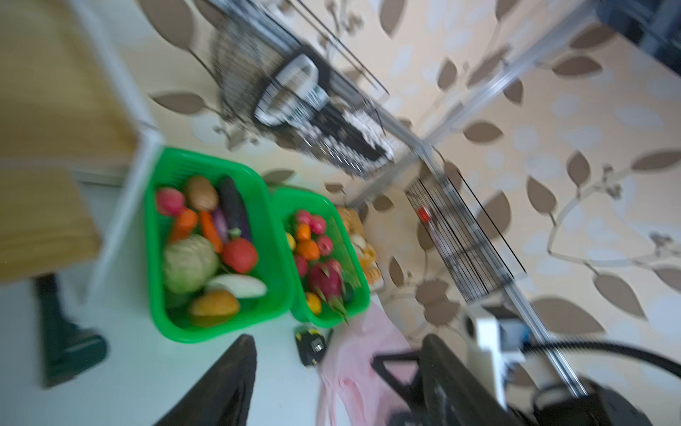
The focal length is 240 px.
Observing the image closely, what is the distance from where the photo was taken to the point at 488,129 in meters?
0.751

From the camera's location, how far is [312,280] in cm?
63.9

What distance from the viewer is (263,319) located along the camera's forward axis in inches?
17.94

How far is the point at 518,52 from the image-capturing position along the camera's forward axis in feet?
2.240

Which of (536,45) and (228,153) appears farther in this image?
(536,45)

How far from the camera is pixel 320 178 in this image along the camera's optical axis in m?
0.826

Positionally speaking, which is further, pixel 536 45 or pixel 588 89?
pixel 536 45

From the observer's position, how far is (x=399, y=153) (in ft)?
2.953

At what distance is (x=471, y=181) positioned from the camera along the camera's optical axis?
0.774 metres

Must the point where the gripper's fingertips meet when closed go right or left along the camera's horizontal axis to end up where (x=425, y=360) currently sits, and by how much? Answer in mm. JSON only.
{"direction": "right", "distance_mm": 33}

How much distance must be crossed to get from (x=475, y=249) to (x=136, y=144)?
0.818 meters

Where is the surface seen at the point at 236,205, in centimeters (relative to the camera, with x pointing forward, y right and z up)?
(58.3, -25.4, 1.6)

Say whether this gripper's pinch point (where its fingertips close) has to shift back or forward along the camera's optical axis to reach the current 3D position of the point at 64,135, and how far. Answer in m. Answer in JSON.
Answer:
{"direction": "forward", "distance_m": 0.076}

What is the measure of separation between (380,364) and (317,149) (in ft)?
1.099

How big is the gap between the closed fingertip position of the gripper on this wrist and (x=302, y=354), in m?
0.536

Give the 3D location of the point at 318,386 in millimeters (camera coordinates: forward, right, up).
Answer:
(559, -50, -382)

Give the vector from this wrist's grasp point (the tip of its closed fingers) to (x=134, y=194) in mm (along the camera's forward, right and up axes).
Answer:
(133, -196, 67)

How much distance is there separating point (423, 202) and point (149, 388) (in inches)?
30.50

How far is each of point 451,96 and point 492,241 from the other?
0.434 m

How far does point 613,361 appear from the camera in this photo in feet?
1.851

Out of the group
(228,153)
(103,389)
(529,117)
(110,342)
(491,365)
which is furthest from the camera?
(529,117)

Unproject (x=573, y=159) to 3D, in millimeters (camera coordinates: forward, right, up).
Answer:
(625, 616, 132)

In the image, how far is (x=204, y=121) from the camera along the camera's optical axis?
0.486 meters

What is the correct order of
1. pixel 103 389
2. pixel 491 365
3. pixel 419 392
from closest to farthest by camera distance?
1. pixel 491 365
2. pixel 419 392
3. pixel 103 389

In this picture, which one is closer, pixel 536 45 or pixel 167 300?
pixel 167 300

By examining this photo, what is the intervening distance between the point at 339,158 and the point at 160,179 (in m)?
0.385

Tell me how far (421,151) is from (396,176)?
0.477ft
